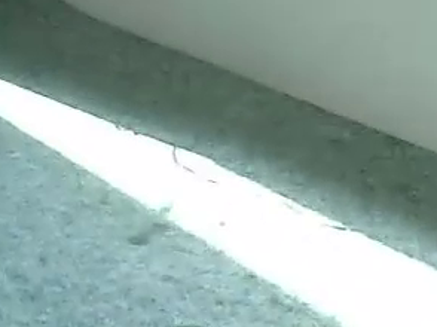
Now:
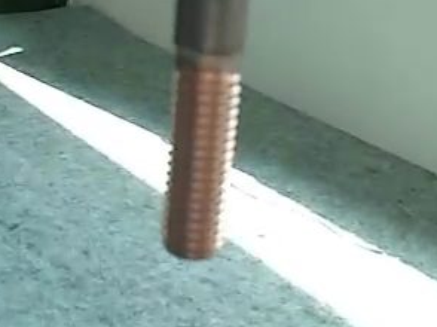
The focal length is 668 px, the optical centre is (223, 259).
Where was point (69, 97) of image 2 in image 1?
[16, 88]
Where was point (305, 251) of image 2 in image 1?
[269, 236]
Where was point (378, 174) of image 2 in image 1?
[339, 143]
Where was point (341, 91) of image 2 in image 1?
[296, 58]
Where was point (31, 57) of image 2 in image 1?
out of view
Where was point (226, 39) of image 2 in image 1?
moved
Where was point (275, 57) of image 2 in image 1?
[227, 26]
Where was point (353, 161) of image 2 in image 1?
[313, 131]
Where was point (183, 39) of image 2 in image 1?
moved
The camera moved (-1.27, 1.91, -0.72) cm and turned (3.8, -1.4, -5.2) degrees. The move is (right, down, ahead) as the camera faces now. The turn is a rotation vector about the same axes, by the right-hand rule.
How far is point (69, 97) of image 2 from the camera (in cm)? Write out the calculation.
Match in image 1: (16, 88)
Lens distortion: small
With the camera's turn undone = (16, 88) rotated by (-3.8, 1.4, 5.2) degrees = (51, 119)
Parallax in y = 119 − 97 = 22 px
Pixels from centre = 119 − 259 = -140 px
Depth = (focal length × move down − pixels from centre × move ahead) / parallax = (668 × 1.91 − (-140) × (-0.72)) / 22 = (1275.88 − 100.8) / 22 = 1175.08 / 22 = 53.4 cm
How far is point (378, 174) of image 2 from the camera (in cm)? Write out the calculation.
Match in image 1: (339, 143)
Lens distortion: small
With the camera's turn undone = (339, 143) rotated by (-3.8, 1.4, 5.2) degrees = (363, 199)
Parallax in y = 199 − 174 = 25 px
Pixels from centre = 199 − 259 = -60 px
Depth = (focal length × move down − pixels from centre × move ahead) / parallax = (668 × 1.91 − (-60) × (-0.72)) / 25 = (1275.88 − 43.2) / 25 = 1232.68 / 25 = 49.3 cm
